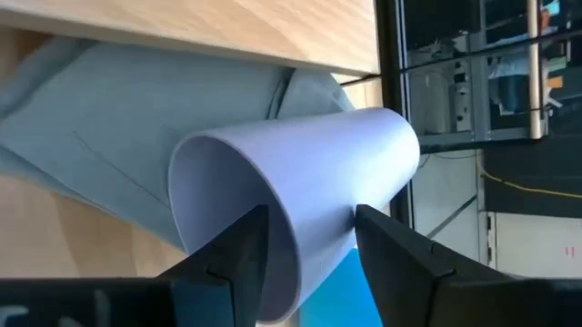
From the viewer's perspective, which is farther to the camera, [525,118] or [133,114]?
[525,118]

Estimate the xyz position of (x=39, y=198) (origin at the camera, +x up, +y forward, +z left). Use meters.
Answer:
(-0.011, 0.104, 0.088)

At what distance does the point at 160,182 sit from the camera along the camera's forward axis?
0.125 meters

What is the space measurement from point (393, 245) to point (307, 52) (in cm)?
10.9

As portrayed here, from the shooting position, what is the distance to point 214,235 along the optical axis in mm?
140

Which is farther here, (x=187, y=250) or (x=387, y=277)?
(x=187, y=250)

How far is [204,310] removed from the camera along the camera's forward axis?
0.046 meters

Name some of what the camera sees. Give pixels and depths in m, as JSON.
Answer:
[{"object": "grey cloth", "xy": [110, 183], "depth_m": 0.116}]

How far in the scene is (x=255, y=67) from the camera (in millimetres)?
160

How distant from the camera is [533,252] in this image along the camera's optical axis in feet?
8.189

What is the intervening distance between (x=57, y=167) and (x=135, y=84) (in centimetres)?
4.2

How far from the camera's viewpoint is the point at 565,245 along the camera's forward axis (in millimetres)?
2356

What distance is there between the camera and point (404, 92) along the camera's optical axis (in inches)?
11.23

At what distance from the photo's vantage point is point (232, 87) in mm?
152

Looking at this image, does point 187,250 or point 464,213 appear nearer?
point 187,250

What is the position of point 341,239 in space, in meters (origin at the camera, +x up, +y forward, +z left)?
(-0.026, 0.106, -0.019)

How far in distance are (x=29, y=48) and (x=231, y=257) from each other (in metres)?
0.102

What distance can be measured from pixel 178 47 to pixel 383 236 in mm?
95
